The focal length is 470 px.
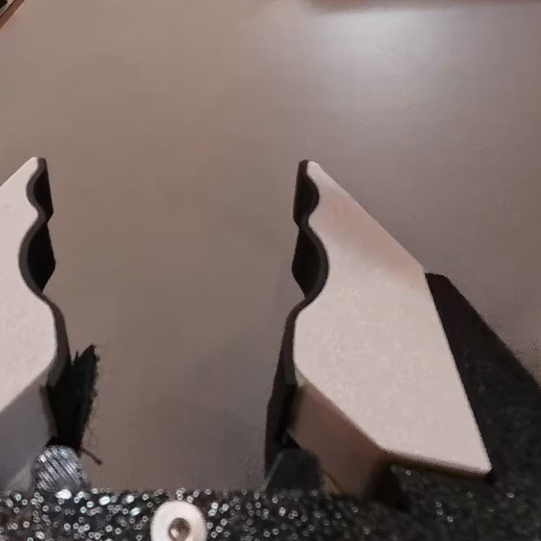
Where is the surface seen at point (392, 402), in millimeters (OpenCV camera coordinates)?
(16, 18, 75)

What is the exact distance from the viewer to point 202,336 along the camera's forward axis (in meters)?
0.175

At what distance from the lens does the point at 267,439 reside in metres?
0.155

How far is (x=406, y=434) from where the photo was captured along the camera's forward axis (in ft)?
0.236

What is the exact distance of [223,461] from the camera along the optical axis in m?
0.155

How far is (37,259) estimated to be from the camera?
9.3 centimetres

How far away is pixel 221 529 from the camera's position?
54 millimetres

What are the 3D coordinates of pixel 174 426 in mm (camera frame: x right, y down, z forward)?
(-35, 52, 163)

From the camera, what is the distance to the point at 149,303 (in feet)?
0.611

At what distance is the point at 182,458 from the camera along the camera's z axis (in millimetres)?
158

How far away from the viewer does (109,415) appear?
0.171 meters

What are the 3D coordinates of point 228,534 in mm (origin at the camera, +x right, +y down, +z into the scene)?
(-6, 28, 54)
